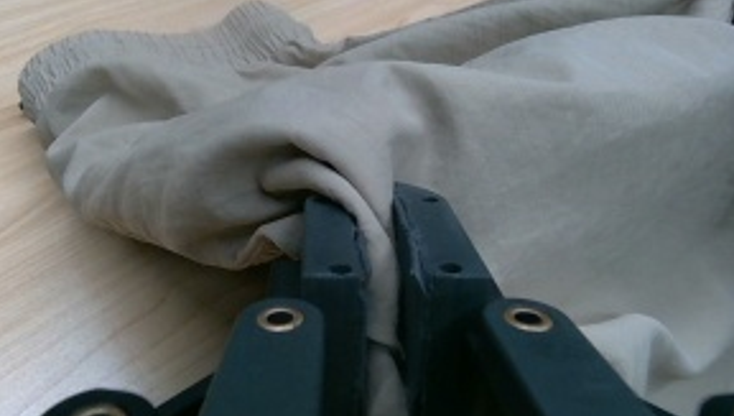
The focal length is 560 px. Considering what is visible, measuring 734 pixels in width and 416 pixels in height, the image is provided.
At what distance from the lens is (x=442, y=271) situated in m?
0.081

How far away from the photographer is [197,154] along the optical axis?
0.435 feet

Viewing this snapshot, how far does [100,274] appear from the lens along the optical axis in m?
0.249

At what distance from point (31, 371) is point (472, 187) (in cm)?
19.6

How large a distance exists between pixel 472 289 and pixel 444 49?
0.142m

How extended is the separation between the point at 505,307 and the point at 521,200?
61mm

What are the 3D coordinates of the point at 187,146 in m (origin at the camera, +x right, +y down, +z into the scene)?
(-0.047, -0.016, 0.141)

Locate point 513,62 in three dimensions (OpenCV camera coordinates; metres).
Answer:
(0.038, -0.039, 0.150)

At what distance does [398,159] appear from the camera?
120 millimetres

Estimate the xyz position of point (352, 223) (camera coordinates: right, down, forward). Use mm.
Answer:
(-3, 3, 95)

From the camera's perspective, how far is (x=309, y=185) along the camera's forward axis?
108 mm

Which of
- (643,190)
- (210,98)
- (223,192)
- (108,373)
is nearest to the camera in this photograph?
(223,192)

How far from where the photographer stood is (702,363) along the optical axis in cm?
18.3

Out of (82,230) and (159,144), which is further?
(82,230)

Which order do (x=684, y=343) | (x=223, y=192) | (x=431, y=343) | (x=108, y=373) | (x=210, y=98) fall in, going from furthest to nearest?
(x=210, y=98) → (x=108, y=373) → (x=684, y=343) → (x=223, y=192) → (x=431, y=343)

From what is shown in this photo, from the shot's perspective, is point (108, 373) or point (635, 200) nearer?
point (635, 200)

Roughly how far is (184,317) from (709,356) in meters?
0.199

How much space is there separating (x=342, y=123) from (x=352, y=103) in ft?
0.039

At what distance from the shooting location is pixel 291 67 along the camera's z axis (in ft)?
1.029

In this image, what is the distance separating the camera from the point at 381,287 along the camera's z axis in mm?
94

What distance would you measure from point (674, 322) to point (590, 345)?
134mm

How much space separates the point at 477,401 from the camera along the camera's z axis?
79mm
